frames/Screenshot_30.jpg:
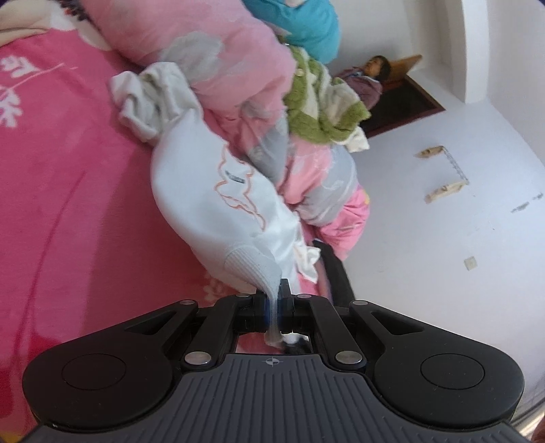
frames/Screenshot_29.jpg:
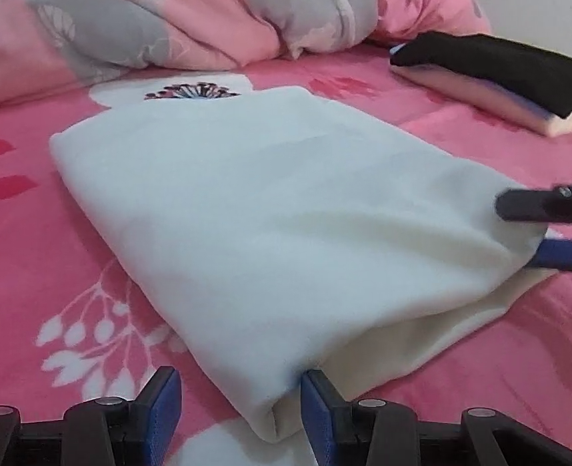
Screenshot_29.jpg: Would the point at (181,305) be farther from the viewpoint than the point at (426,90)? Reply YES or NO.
NO

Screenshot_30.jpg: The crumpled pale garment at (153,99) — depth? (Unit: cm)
30.2

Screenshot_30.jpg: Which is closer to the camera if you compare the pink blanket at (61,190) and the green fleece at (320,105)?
pink blanket

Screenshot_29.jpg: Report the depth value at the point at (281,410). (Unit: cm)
16.8

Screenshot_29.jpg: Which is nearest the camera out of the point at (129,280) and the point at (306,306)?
point at (306,306)

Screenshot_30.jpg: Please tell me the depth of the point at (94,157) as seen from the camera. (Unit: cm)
21.1

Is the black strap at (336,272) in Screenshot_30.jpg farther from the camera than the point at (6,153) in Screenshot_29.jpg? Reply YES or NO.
YES

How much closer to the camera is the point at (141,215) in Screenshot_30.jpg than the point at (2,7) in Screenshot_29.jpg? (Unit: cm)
15.6

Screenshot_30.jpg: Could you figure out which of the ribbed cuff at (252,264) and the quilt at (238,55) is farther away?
quilt

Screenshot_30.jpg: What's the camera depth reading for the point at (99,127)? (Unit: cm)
22.5

